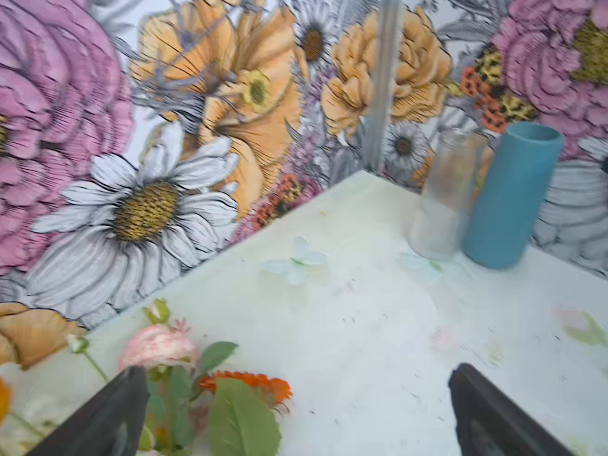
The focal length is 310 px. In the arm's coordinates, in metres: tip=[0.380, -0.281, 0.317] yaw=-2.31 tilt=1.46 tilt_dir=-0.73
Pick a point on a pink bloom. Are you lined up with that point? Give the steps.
Pink bloom: at (160, 346)
Going straight down, the gripper lands: below the picture
Gap right in the picture ~ -0.161 m
Gap up in the picture ~ 0.162 m
Picture right, in the arm's axes = (cos(yaw), sin(yaw)) = (cos(-2.31), sin(-2.31)) = (-0.674, -0.739)
Picture up, in the arm's axes = (-sin(yaw), cos(yaw)) = (0.739, -0.674)
Move = gap right * picture right + gap up * picture up = -0.161 * (-0.674, -0.739) + 0.162 * (0.739, -0.674) = (0.228, 0.010) m
New position = tip + move = (0.380, -0.281) + (0.228, 0.010) = (0.608, -0.271) m
Distance to move = sqrt(0.228**2 + 0.010**2) = 0.228 m
Lined up (within 0.02 m)? 0.228 >= 0.02, so no
